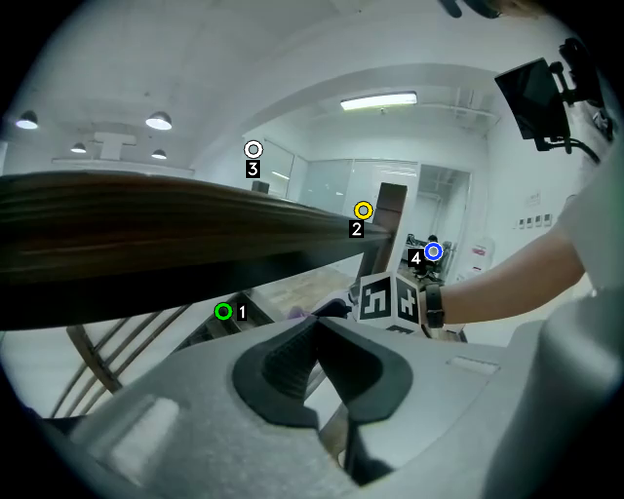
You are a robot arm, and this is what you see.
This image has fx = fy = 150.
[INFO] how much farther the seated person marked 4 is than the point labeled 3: 0.80 metres
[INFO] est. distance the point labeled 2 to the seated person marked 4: 2.21 metres
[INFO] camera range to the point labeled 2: 2.65 metres
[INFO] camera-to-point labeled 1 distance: 1.40 metres
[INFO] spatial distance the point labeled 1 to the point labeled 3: 2.56 metres
